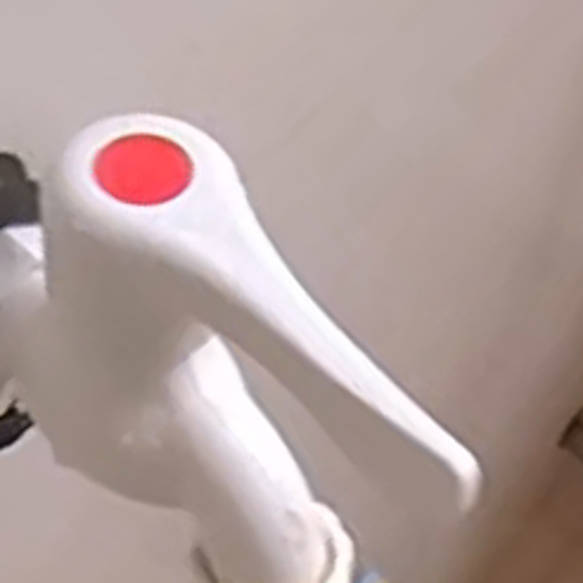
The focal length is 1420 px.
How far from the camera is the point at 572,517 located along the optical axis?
1.100m

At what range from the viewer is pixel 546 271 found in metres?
1.026

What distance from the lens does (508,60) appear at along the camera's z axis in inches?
39.31

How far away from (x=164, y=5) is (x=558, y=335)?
37.8cm

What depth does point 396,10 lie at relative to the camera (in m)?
1.013

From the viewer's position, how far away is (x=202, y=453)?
0.214 metres

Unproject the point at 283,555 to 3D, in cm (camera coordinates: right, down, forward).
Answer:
(-0.1, 3.9, 21.7)

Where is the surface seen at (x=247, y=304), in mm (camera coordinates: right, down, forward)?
(-6, 2, 183)

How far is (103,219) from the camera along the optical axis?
188 mm

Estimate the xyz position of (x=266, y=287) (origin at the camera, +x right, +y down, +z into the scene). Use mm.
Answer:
(-3, -1, 185)

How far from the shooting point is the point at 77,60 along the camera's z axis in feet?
3.420

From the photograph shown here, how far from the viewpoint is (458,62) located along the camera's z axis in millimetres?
1016

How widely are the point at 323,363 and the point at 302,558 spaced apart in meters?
0.051

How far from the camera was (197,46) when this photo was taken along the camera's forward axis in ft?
3.512
